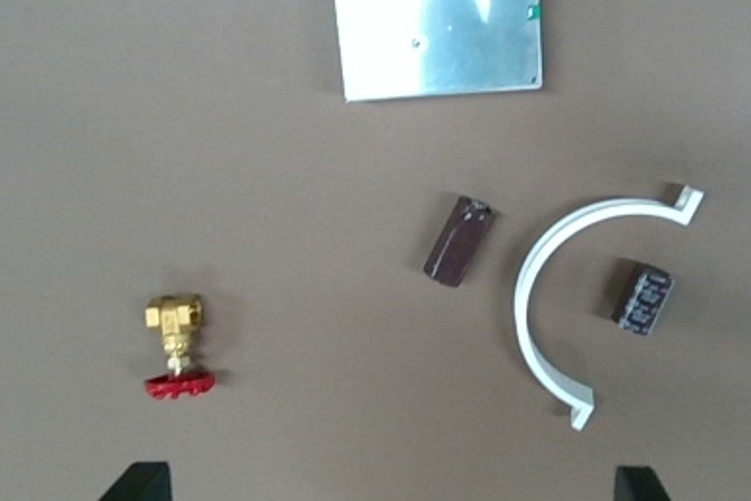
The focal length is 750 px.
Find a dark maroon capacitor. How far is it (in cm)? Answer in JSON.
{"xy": [465, 229], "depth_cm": 53.3}
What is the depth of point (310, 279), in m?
0.572
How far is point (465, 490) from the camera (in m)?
0.611
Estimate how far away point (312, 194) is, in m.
0.556
